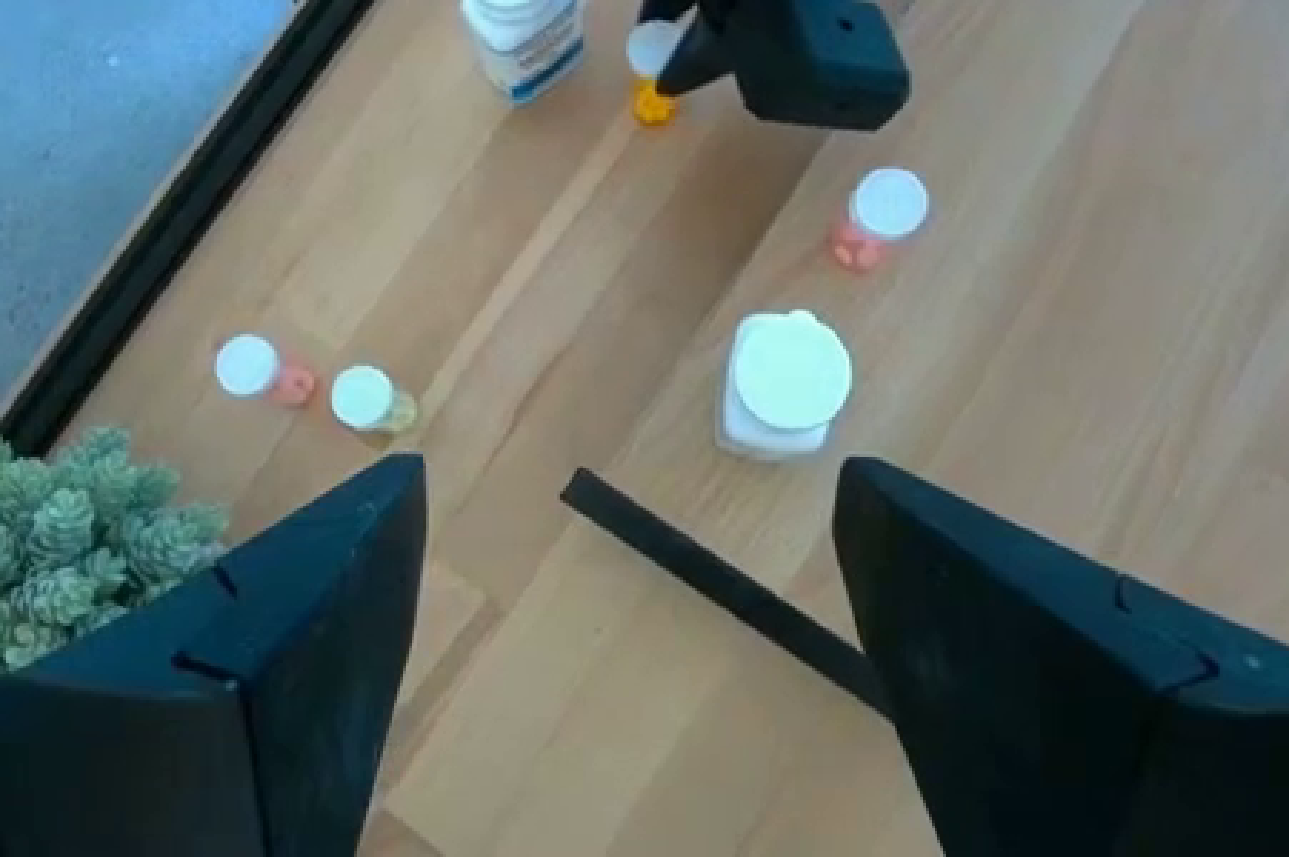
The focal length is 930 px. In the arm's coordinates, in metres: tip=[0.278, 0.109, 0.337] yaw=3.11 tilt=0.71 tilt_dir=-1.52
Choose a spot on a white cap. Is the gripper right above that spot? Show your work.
White cap: at (795, 372)
Where the gripper would land: (626, 654)
Offset right in the picture ≈ 0.059 m
Offset up in the picture ≈ 0.084 m
Picture right, in the arm's axes = (cos(yaw), sin(yaw)) = (cos(3.11), sin(3.11)) = (-1.000, 0.032)
Picture up, in the arm's axes = (-sin(yaw), cos(yaw)) = (-0.032, -1.000)
Move = offset right · picture right + offset up · picture up = 0.059 · (-1.000, 0.032) + 0.084 · (-0.032, -1.000) = (-0.062, -0.082) m
Goal = tip + move = (0.278, 0.109) + (-0.062, -0.082) = (0.216, 0.027) m
Length of the move = √((-0.062)² + (-0.082)²) = 0.103 m
Lined up (within 0.02 m)? 0.103 ≥ 0.02, so no
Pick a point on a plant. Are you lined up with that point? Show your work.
Plant: at (38, 544)
Where the gripper would land: (626, 654)
Offset right in the picture ≈ -0.212 m
Offset up in the picture ≈ 0.032 m
Picture right, in the arm's axes = (cos(yaw), sin(yaw)) = (cos(3.11), sin(3.11)) = (-1.000, 0.032)
Picture up, in the arm's axes = (-sin(yaw), cos(yaw)) = (-0.032, -1.000)
Move = offset right · picture right + offset up · picture up = -0.212 · (-1.000, 0.032) + 0.032 · (-0.032, -1.000) = (0.211, -0.039) m
Goal = tip + move = (0.278, 0.109) + (0.211, -0.039) = (0.489, 0.070) m
Length of the move = √(0.211² + (-0.039)²) = 0.215 m
Lined up (within 0.02 m)? 0.215 ≥ 0.02, so no
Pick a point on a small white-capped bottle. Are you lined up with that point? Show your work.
Small white-capped bottle: at (521, 4)
Where the gripper would land: (626, 654)
Offset right in the picture ≈ -0.037 m
Offset up in the picture ≈ 0.264 m
Picture right, in the arm's axes = (cos(yaw), sin(yaw)) = (cos(3.11), sin(3.11)) = (-1.000, 0.032)
Picture up, in the arm's axes = (-sin(yaw), cos(yaw)) = (-0.032, -1.000)
Move = offset right · picture right + offset up · picture up = -0.037 · (-1.000, 0.032) + 0.264 · (-0.032, -1.000) = (0.029, -0.265) m
Goal = tip + move = (0.278, 0.109) + (0.029, -0.265) = (0.307, -0.156) m
Length of the move = √(0.029² + (-0.265)²) = 0.267 m
Lined up (within 0.02 m)? 0.267 ≥ 0.02, so no
